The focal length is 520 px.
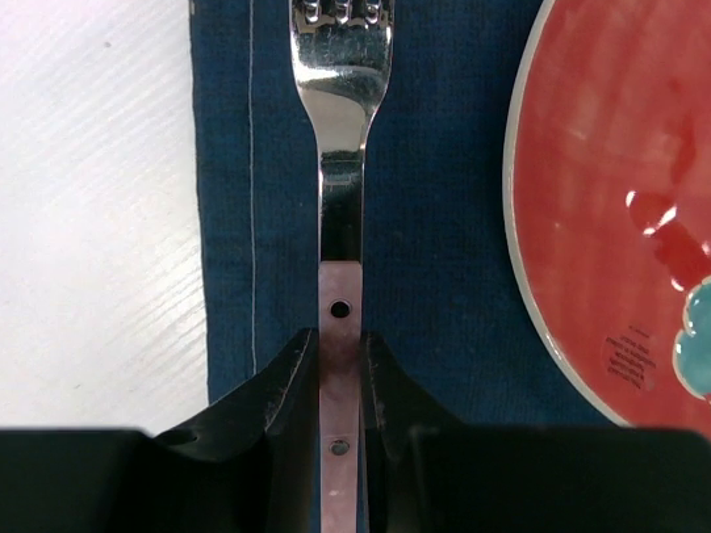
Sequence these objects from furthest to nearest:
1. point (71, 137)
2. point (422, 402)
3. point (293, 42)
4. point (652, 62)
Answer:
1. point (71, 137)
2. point (652, 62)
3. point (293, 42)
4. point (422, 402)

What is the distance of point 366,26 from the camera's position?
0.120 metres

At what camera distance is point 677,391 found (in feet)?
0.564

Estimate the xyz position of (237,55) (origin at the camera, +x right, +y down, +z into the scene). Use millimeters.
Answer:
(-41, -72, 179)

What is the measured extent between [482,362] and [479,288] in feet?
0.093

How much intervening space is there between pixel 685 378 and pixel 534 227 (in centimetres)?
7.7

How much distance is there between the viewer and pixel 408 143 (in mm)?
180

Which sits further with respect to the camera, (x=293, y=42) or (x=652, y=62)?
(x=652, y=62)

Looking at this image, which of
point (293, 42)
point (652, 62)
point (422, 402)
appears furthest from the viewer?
point (652, 62)

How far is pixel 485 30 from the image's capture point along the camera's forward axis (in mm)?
174

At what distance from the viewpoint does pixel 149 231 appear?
0.190 metres

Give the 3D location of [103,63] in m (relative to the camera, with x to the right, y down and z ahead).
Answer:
(-0.089, -0.071, 0.182)

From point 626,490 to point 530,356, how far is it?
0.546 ft

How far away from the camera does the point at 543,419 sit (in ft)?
0.631

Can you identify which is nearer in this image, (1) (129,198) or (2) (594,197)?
(2) (594,197)

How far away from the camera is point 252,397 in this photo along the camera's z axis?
92 millimetres

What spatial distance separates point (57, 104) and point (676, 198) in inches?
8.57

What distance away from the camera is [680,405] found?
0.171m

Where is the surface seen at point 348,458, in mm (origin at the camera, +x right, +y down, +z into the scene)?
(-2, 58, 153)

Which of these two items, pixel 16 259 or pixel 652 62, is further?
pixel 16 259

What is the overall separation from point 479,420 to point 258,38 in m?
0.159

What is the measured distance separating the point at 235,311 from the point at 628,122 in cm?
15.0

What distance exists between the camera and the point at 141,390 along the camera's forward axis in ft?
0.653
